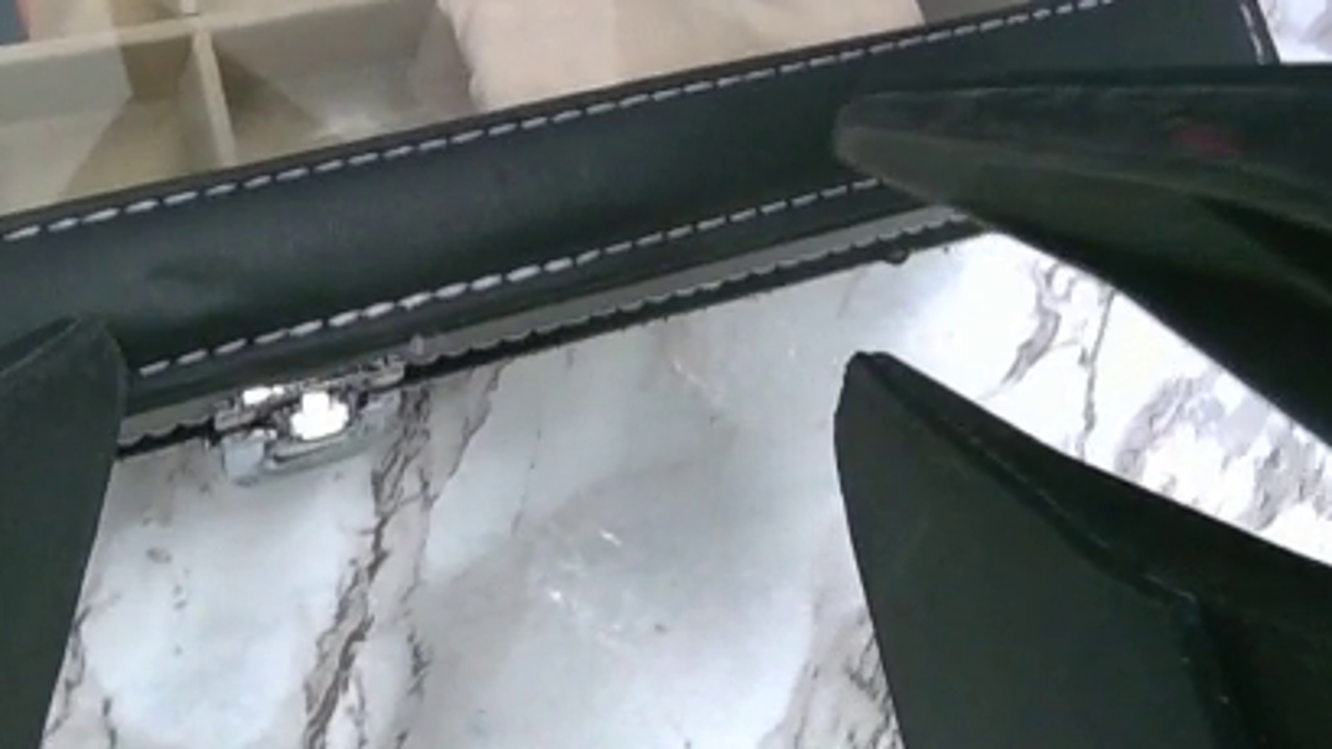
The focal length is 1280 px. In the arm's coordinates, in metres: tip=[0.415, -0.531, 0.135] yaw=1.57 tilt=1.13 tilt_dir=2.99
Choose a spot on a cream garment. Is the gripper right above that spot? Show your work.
Cream garment: pixel (509, 43)
Where the gripper would land: (315, 440)
Error right in the picture ≈ 0.022 m
Error up in the picture ≈ 0.062 m
Picture right, in the arm's axes = (cos(yaw), sin(yaw)) = (cos(1.57), sin(1.57)) = (0.001, 1.000)
Picture up, in the arm's axes = (-sin(yaw), cos(yaw)) = (-1.000, 0.001)
Move = error right · picture right + error up · picture up = 0.022 · (0.001, 1.000) + 0.062 · (-1.000, 0.001) = (-0.062, 0.022) m
Target = tip + move = (0.415, -0.531) + (-0.062, 0.022) = (0.353, -0.509) m
Distance to move = √((-0.062)² + 0.022²) = 0.066 m
Lined up (within 0.02 m)? 0.066 ≥ 0.02, so no
